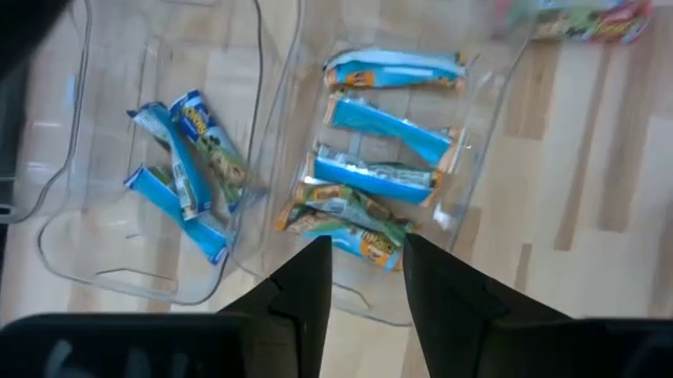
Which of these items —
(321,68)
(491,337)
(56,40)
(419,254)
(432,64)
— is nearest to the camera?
(491,337)

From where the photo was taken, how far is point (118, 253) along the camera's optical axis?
388 millimetres

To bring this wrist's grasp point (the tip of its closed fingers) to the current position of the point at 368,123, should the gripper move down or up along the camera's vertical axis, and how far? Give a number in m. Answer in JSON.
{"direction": "up", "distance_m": 0.084}

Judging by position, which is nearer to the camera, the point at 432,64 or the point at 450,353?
the point at 450,353

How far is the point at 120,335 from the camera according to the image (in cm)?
3.5

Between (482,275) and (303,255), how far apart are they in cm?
4.3

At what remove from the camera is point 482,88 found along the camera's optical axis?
0.332 m

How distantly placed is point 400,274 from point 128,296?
30.9 centimetres

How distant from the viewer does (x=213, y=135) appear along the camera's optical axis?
34.6 cm

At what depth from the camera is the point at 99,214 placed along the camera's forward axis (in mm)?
390

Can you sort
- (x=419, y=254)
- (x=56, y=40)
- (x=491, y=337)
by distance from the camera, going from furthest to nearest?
(x=56, y=40), (x=419, y=254), (x=491, y=337)

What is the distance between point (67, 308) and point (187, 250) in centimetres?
17.2

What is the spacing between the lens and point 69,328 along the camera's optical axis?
3.5cm

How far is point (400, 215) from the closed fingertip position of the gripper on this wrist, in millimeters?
238

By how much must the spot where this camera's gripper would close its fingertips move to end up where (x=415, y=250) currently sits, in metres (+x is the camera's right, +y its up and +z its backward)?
(0.011, 0.003, 0.017)

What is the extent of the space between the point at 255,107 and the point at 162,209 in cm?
14.3

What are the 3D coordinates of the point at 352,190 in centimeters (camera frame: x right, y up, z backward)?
(1.3, 0.2, -33.1)

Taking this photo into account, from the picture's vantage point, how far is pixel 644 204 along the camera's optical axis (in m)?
0.316

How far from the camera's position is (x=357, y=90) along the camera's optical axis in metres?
0.335

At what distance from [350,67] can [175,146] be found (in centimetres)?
19.0

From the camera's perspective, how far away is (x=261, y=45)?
360 mm

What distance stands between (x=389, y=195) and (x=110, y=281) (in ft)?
1.099

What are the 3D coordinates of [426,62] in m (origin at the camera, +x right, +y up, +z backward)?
(0.080, 0.120, -0.313)

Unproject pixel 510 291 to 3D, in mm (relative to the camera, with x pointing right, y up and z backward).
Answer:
(35, -20, -69)

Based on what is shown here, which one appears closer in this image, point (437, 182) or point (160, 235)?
point (437, 182)

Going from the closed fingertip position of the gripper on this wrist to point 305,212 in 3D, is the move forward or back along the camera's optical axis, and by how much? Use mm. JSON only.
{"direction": "forward", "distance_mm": 225}
